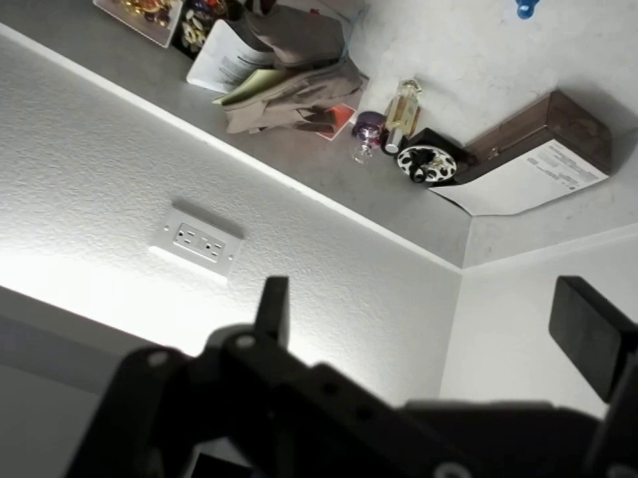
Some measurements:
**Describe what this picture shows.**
A tilted view past a black gripper shows a gray surface along white walls, holding a dark brown box, papers, small bottles and a grayish-brown fabric-like item, with a fixture on the wall.

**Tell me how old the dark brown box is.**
I can't tell the box's age from a photo.

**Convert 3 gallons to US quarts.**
3 gallons is 12 US quarts.

**What is the distance between the camera and the walls located at (497, 339)? Answer in a sentence.**
The depth of the walls located at (497, 339) is 74.6 centimeters.

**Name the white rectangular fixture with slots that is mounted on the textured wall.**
It's an electrical outlet.

